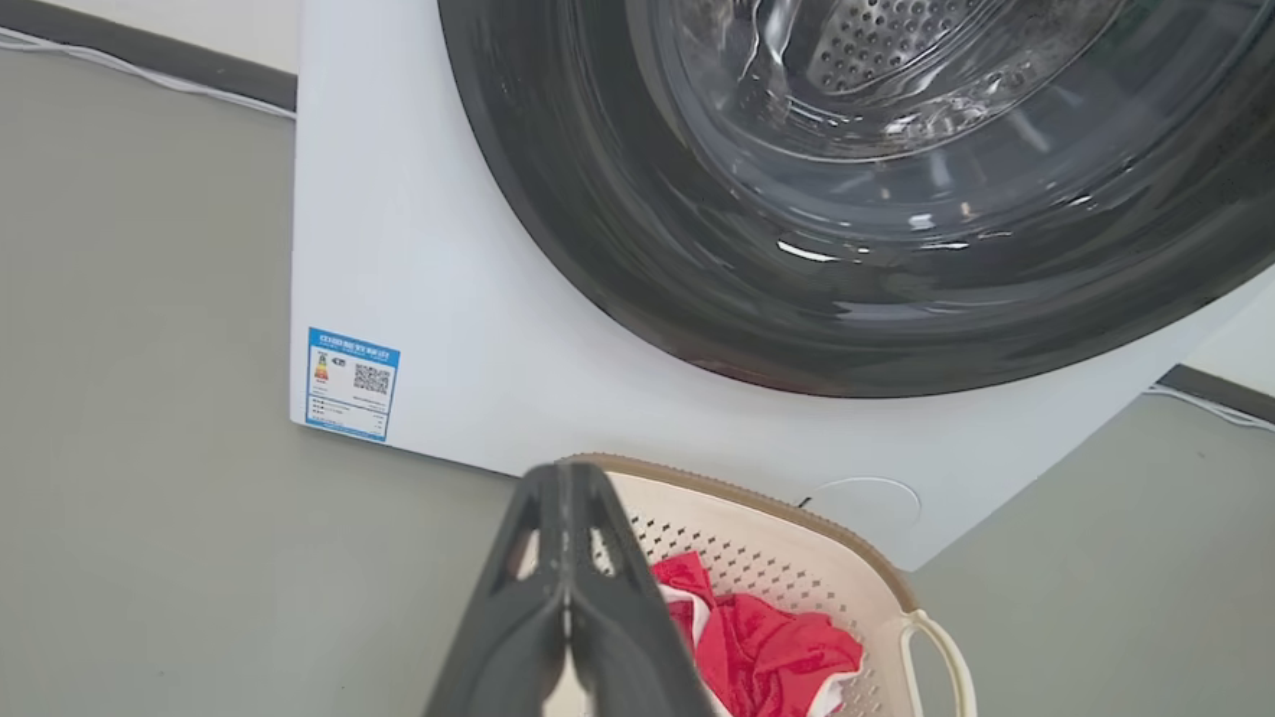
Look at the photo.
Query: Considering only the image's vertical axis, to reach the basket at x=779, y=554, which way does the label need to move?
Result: down
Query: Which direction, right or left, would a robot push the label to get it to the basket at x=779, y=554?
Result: right
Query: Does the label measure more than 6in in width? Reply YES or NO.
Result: NO
